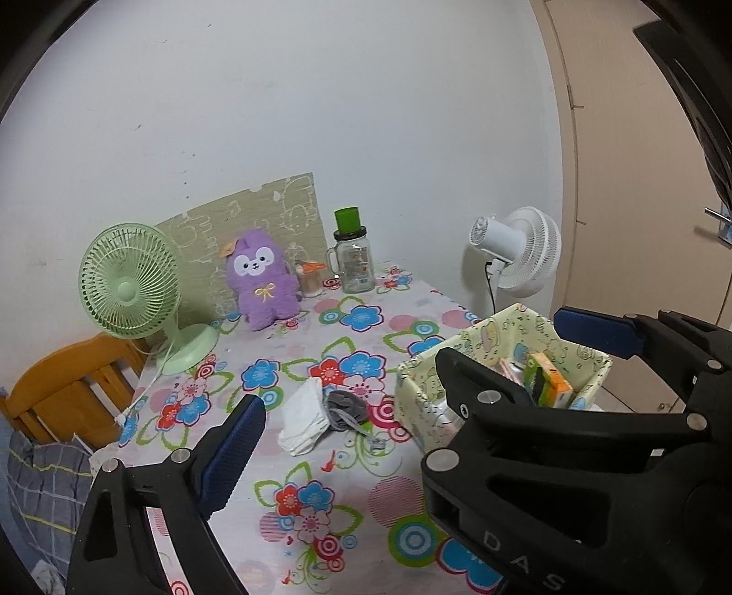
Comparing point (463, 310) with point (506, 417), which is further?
point (463, 310)

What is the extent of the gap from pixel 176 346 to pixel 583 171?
57.41 inches

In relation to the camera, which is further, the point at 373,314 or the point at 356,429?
the point at 373,314

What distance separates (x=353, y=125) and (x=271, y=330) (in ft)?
1.737

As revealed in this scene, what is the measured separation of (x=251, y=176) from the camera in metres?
0.545

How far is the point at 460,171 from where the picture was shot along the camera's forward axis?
0.748 meters

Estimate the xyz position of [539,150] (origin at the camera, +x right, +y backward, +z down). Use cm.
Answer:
(68.3, -82.6, -68.1)

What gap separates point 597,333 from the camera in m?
0.106

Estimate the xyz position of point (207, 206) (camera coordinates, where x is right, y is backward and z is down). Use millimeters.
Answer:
(-370, -530, -260)

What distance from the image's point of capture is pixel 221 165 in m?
0.502

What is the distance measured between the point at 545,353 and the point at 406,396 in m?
0.189

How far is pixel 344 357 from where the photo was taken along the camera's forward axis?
451 millimetres

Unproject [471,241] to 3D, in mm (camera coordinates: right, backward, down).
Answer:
(300, -762, -228)

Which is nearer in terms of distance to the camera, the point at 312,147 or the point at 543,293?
the point at 312,147

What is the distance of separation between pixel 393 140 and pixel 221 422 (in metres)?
0.741

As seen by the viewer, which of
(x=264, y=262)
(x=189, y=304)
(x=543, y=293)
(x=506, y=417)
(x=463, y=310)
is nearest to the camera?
(x=506, y=417)

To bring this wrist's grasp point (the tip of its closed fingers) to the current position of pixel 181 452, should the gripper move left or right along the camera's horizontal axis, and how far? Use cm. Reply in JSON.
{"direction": "left", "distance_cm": 6.2}

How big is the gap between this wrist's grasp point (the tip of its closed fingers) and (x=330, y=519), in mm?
200

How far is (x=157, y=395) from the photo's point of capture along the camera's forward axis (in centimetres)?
42.2

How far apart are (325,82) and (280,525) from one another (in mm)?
833

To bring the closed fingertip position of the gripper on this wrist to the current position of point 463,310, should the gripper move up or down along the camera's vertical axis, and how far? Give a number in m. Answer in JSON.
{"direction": "up", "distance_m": 0.052}

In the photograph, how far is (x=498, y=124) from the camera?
716mm

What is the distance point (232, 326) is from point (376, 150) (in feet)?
1.846

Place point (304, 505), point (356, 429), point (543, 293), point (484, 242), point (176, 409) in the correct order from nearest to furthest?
1. point (304, 505)
2. point (356, 429)
3. point (176, 409)
4. point (484, 242)
5. point (543, 293)

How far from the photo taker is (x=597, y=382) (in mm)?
199

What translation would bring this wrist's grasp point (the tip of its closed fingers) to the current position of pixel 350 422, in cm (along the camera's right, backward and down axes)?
(-2.0, -16.8, 7.9)

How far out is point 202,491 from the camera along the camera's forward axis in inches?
2.45
